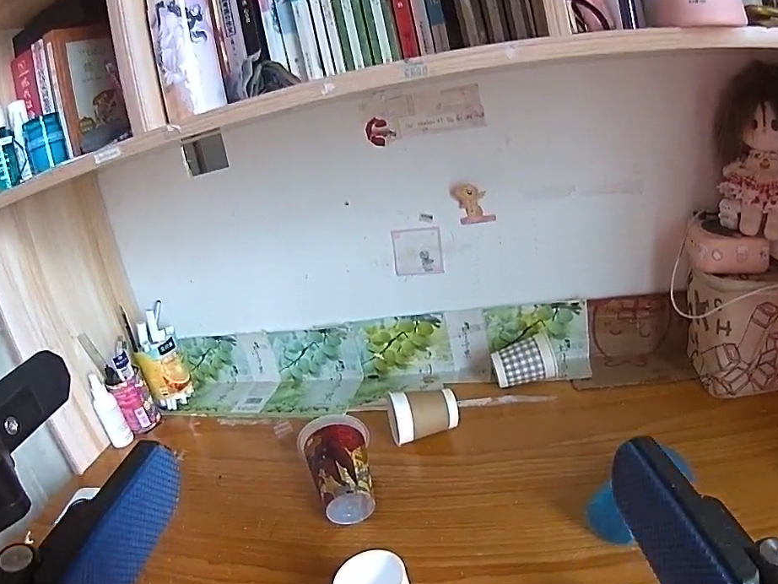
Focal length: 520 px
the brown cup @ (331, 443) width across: 6.7 centimeters.
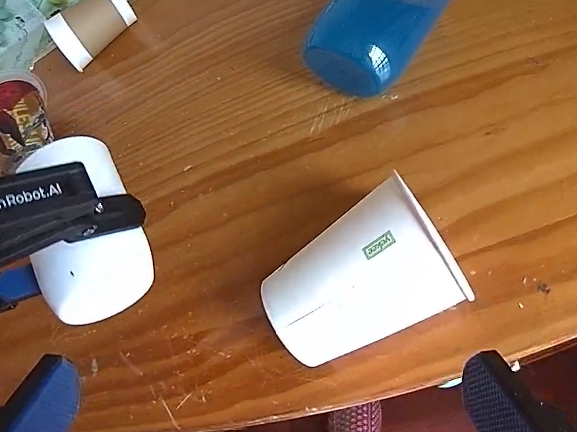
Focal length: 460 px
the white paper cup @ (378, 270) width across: 5.6 centimeters.
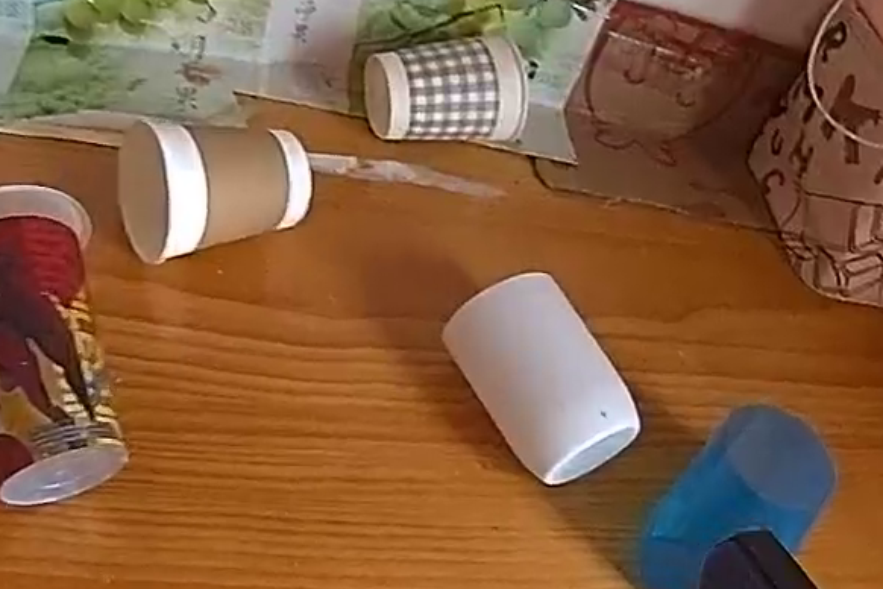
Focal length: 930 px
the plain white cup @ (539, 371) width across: 5.9 centimeters.
